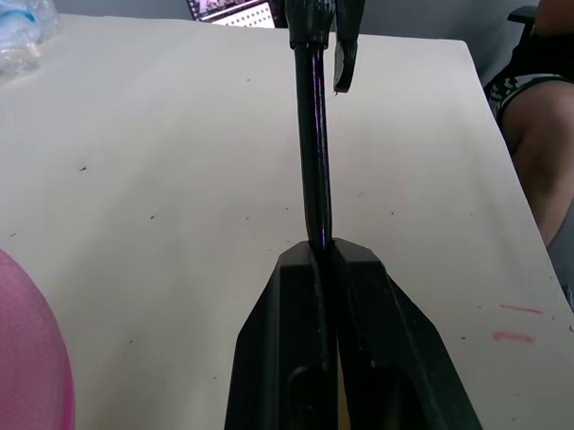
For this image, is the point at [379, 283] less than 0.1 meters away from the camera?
Yes
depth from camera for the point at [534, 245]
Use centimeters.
23.9 centimeters
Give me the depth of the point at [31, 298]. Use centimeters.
13.1 centimeters
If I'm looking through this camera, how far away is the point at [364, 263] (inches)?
3.0 inches
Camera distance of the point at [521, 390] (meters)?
0.174 meters
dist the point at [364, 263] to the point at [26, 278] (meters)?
0.128 meters
